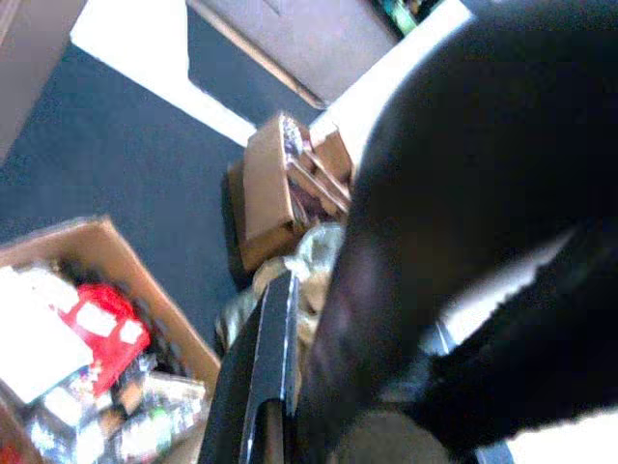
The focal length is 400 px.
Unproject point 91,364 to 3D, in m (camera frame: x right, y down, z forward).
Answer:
(-0.386, 0.233, 0.675)

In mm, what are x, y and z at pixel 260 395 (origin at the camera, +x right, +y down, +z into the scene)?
(-9, 27, 64)

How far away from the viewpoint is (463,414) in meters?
0.096

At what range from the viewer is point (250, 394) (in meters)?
0.065

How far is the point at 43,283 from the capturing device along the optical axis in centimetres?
72.2

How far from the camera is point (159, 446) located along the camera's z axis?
0.693 meters

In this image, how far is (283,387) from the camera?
0.065 m

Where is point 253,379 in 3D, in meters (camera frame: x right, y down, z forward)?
(-0.010, 0.026, 0.068)

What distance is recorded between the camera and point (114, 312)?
2.507ft

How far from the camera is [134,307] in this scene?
2.655ft

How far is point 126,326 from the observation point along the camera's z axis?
751mm

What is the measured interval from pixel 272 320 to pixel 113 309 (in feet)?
2.624

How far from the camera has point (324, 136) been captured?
129.1 cm
